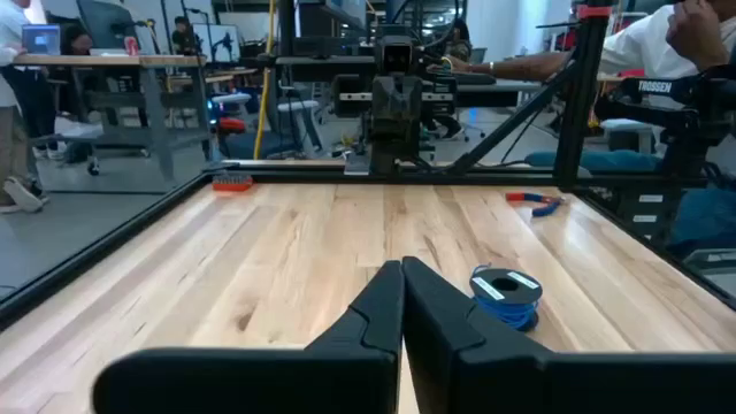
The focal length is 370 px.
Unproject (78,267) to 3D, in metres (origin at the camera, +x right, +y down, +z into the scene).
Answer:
(-0.338, 0.066, 0.426)

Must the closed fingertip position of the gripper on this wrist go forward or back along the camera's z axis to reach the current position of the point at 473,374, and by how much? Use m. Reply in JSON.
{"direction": "back", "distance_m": 0.054}

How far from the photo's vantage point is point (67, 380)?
0.293m

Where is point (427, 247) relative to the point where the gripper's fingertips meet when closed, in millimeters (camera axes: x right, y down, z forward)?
(62, 29, 370)

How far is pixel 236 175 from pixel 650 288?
2.152 ft

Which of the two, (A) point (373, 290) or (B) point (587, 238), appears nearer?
(A) point (373, 290)

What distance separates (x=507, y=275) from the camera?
0.376m

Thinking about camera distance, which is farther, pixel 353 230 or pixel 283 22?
pixel 283 22

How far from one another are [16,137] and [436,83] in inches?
119.40

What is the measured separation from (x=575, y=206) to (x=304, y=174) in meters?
0.478

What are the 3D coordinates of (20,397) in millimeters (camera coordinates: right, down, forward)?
(-265, 141, 280)

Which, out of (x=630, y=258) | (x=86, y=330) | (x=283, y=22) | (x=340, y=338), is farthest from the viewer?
(x=283, y=22)

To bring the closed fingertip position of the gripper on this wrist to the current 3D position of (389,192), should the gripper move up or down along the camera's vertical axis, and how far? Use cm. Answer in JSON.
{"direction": "up", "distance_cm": 5.0}

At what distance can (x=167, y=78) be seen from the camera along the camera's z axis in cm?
305.6

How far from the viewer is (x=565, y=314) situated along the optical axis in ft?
1.204

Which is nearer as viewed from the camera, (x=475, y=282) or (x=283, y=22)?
(x=475, y=282)

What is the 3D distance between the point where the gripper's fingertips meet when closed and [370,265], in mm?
337

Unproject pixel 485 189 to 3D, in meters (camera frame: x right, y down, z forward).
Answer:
(0.206, -0.038, 0.669)

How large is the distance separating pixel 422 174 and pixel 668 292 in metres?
0.418

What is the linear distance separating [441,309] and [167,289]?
15.91 inches

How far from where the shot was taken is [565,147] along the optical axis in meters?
0.727

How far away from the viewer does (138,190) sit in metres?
2.457

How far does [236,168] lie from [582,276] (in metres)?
0.633

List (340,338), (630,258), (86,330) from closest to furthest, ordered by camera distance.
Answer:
(340,338), (86,330), (630,258)

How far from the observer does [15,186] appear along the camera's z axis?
2.316m

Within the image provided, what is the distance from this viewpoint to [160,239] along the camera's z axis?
48.9cm

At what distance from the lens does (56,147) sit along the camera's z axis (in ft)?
9.746
